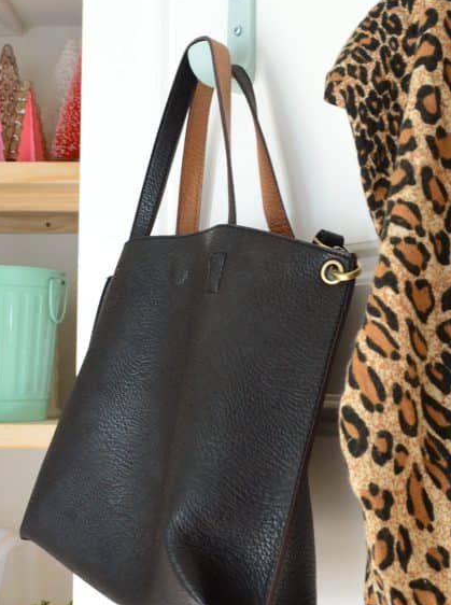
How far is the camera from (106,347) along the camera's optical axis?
0.83 m

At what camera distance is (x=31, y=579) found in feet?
6.31

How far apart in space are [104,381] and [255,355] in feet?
0.56

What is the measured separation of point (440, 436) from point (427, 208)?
0.47 ft

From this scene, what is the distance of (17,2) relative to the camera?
184 cm

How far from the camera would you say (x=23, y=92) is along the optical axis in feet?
5.37

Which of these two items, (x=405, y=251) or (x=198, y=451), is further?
(x=198, y=451)

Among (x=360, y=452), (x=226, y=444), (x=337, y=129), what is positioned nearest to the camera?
(x=360, y=452)

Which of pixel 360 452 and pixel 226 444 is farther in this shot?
pixel 226 444

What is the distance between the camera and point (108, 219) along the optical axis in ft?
3.47

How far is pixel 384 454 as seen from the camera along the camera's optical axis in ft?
1.89

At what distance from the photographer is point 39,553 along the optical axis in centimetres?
193

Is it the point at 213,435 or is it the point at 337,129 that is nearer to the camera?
the point at 213,435

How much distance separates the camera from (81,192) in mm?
1084

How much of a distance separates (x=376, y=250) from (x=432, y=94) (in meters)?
0.19

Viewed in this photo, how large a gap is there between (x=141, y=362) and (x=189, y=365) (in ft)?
0.20

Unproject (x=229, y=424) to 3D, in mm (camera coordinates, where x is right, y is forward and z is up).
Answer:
(3, 696, -90)

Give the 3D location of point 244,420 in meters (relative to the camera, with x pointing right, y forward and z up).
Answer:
(0.01, 0.69, -0.09)

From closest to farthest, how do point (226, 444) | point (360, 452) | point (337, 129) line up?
point (360, 452) < point (226, 444) < point (337, 129)

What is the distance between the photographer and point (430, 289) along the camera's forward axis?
1.97 ft

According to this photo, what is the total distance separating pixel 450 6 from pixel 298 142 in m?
0.26

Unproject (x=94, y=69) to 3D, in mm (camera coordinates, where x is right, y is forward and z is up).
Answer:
(-152, 1102, 269)

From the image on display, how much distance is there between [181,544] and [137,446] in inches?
4.6
